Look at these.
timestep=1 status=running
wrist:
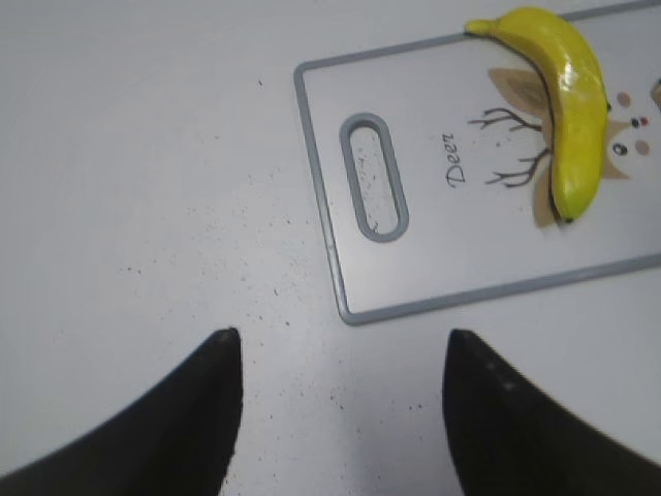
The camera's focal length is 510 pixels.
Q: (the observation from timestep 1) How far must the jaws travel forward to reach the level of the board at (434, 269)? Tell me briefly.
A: 0.241 meters forward.
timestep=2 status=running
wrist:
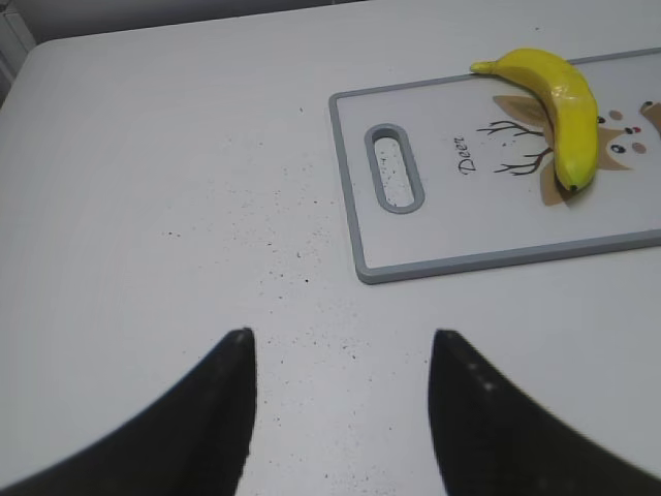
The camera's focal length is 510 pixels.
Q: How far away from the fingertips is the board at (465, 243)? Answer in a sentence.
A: It's 0.285 meters.
